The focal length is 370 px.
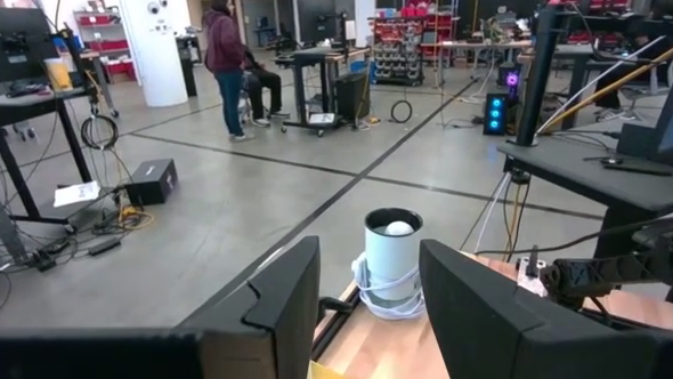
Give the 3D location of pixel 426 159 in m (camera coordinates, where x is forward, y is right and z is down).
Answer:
(3.582, 0.866, -0.294)

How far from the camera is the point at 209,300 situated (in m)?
1.987

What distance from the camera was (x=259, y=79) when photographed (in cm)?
431.8

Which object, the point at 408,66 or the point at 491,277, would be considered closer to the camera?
the point at 491,277

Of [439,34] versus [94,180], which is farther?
[439,34]

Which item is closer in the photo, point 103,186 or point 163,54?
point 103,186

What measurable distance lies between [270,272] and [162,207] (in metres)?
3.175

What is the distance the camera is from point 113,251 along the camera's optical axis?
2421mm

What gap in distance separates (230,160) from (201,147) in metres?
0.580

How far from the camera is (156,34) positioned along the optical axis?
528.0 cm

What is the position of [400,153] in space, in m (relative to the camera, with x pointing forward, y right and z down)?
(3.726, 0.648, -0.363)

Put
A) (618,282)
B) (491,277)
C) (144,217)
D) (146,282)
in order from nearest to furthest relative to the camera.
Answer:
(491,277) < (618,282) < (146,282) < (144,217)

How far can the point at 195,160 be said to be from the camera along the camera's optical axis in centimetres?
380.9

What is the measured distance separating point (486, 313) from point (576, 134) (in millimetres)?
1369

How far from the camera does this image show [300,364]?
0.082 meters

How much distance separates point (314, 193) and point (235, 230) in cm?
73.6

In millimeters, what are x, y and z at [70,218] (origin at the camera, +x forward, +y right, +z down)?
(2694, -1963, 214)

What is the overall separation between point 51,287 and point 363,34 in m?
5.132

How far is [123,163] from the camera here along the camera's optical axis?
3621 mm

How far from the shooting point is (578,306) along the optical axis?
2.104ft

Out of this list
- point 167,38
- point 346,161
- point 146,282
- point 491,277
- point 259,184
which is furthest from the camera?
point 167,38

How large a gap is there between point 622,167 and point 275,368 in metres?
1.145

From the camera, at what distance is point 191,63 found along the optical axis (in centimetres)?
586.3
